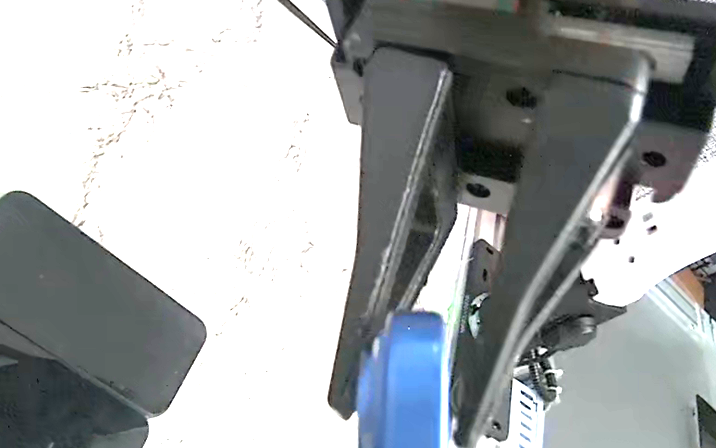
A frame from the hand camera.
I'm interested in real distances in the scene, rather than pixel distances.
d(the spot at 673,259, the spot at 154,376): 37.7 centimetres
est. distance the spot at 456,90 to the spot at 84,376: 30.5 centimetres
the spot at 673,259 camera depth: 45.6 centimetres
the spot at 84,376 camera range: 37.2 centimetres
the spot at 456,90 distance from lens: 15.7 centimetres
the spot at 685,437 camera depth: 78.0 centimetres
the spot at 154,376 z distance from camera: 39.6 centimetres
